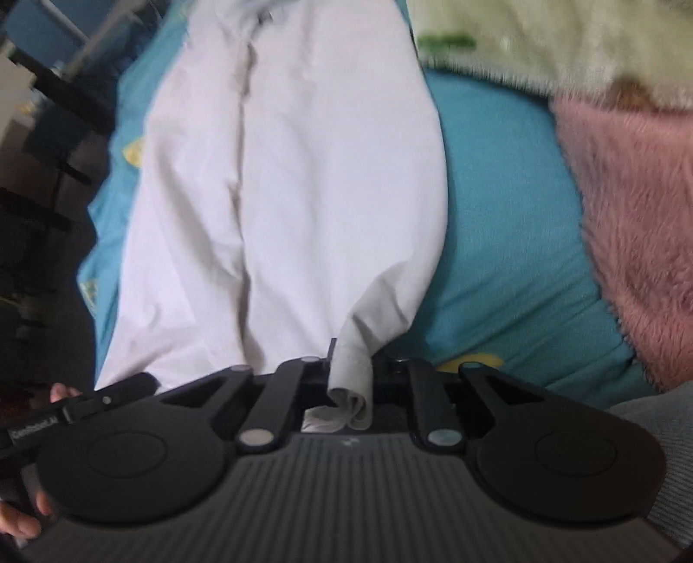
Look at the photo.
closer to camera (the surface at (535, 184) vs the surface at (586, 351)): surface at (586, 351)
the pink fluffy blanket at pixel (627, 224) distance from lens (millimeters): 125
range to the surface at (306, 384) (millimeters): 86
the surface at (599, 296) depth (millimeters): 156
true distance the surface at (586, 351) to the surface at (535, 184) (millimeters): 110
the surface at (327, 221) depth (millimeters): 207
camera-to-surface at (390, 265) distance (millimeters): 185
